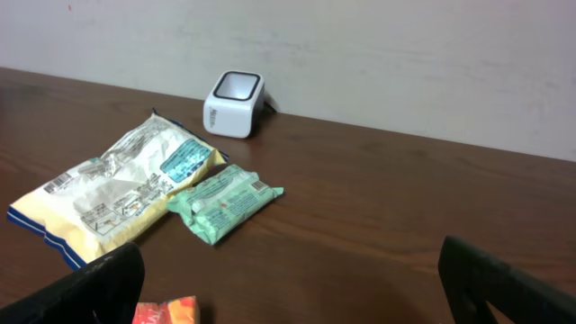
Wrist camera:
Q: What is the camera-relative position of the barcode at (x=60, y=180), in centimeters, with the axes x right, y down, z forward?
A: -22.9, 2.0, 29.5
